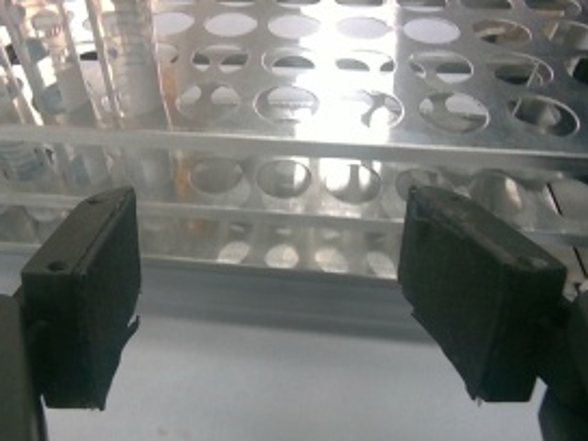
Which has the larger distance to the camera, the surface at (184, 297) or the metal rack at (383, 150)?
The surface at (184, 297) sits farther back.

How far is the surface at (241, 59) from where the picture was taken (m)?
Maybe 0.159m.

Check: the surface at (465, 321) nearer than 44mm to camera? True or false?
false

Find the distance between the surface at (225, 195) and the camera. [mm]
I'd estimate 155mm.

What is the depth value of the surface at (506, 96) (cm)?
14.5cm from the camera.

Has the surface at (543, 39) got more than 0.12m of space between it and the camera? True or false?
true

